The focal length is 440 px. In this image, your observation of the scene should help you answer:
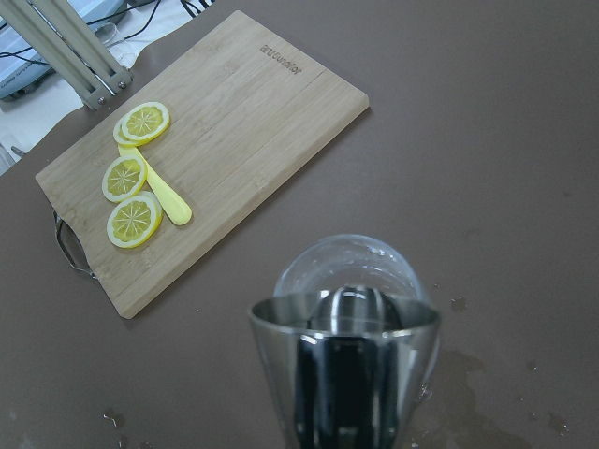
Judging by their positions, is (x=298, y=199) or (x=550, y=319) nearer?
(x=550, y=319)

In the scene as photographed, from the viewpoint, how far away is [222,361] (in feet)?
1.266

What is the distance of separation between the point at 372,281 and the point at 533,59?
0.344 m

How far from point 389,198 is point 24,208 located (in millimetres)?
437

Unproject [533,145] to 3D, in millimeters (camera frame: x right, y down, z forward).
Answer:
(212, -74, 396)

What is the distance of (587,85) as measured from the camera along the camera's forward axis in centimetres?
40.7

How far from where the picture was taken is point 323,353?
17.1 cm

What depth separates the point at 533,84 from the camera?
42.2 centimetres

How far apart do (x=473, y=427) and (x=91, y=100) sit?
549 millimetres

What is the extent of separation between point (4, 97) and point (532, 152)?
33.98 inches

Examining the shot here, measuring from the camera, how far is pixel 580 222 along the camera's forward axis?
35.7 centimetres

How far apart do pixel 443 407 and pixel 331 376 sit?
0.198 meters

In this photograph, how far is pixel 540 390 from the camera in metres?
0.315

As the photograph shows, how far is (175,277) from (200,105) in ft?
0.672

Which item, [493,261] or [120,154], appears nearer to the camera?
[493,261]

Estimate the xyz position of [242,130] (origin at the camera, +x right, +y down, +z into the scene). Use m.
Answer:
(-0.062, -0.104, 0.471)

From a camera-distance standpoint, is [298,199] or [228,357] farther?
[298,199]

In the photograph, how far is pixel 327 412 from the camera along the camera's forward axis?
17.4 centimetres

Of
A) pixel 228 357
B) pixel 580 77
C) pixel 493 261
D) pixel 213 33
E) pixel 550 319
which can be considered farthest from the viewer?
pixel 213 33

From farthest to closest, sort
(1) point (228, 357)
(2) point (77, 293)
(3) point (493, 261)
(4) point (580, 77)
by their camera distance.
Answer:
(2) point (77, 293) > (4) point (580, 77) > (1) point (228, 357) > (3) point (493, 261)

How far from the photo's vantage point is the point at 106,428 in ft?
1.271

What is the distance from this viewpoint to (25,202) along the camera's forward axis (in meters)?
0.534

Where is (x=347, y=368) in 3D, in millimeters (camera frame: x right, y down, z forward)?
(19, 55, 170)
